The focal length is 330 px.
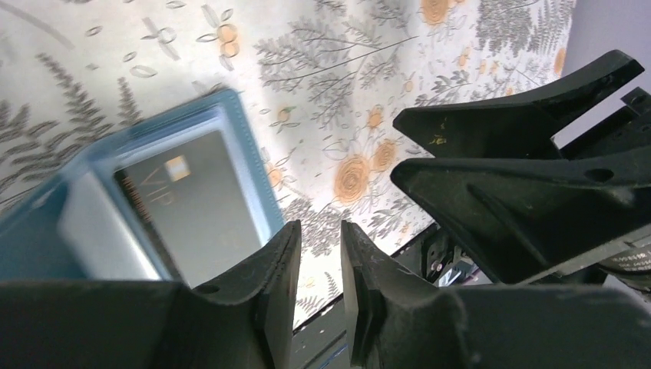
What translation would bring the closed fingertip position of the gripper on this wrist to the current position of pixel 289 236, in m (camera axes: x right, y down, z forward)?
(-0.011, -0.001, -0.031)

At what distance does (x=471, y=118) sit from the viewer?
0.624ft

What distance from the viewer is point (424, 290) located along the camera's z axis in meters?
0.073

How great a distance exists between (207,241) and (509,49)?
1.340 ft

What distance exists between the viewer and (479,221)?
0.155 m

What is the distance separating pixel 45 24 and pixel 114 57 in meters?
0.024

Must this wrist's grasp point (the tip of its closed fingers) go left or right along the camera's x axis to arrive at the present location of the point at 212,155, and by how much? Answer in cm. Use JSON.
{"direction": "left", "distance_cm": 5.9}

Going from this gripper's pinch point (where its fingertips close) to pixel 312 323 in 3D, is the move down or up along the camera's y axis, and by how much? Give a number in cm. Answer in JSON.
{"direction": "down", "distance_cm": 10.2}

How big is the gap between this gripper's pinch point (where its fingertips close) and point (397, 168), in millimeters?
45

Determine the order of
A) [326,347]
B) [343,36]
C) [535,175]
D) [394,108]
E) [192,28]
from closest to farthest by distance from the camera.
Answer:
1. [535,175]
2. [192,28]
3. [343,36]
4. [394,108]
5. [326,347]

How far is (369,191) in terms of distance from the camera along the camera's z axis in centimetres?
29.6

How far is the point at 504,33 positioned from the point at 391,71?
0.203 m

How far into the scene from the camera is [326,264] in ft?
0.936

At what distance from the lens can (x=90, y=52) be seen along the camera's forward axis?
0.142 m

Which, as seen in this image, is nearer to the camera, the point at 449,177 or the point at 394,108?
the point at 449,177

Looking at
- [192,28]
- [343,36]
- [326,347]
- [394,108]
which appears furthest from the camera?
[326,347]

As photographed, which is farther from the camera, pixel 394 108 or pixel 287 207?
pixel 394 108

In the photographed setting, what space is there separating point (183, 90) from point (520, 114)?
183mm

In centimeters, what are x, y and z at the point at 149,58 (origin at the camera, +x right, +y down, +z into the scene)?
(-8.5, -6.2, 15.6)

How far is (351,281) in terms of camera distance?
0.094 m

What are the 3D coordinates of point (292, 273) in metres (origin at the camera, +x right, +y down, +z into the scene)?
(-0.011, 0.027, 0.104)

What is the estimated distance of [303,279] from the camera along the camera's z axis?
0.272m

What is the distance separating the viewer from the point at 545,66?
0.486 meters

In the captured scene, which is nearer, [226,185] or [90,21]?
[90,21]

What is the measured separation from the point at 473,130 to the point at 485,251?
7.4cm

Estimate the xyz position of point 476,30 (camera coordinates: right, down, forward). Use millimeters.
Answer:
(153, -162, 336)

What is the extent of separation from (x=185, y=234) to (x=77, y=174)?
5.7 centimetres
